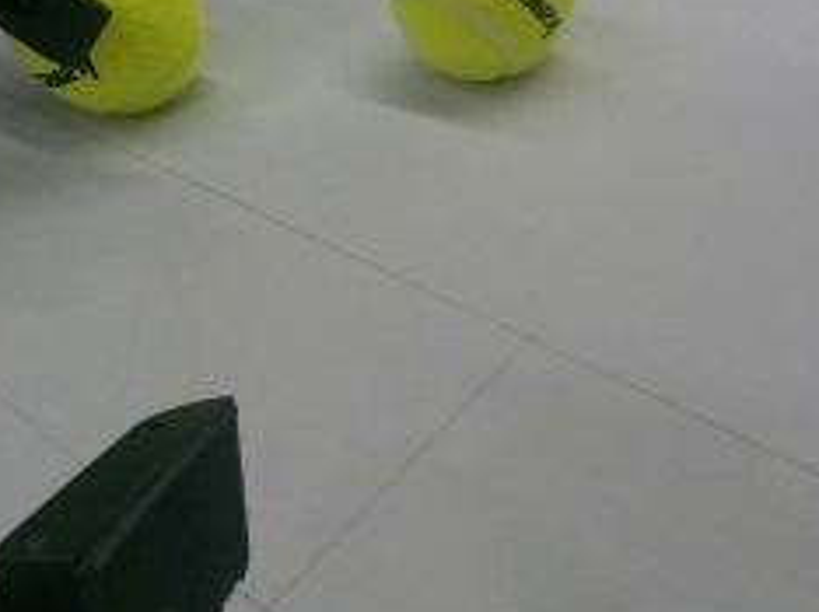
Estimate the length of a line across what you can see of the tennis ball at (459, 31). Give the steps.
Physical span ≈ 5.4 cm
Opposite edges: (404, 31), (558, 31)
Span in the image = 558 − 404 = 154 px
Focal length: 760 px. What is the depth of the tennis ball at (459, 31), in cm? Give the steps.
Depth = focal length × physical span / span in the image = 760 × 5.4 / 154 = 26.6 cm
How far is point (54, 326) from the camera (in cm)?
21.2
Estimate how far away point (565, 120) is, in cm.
26.7
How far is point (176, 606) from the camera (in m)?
0.076
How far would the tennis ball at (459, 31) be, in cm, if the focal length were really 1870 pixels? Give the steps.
Depth = focal length × physical span / span in the image = 1870 × 5.4 / 154 = 65.6 cm
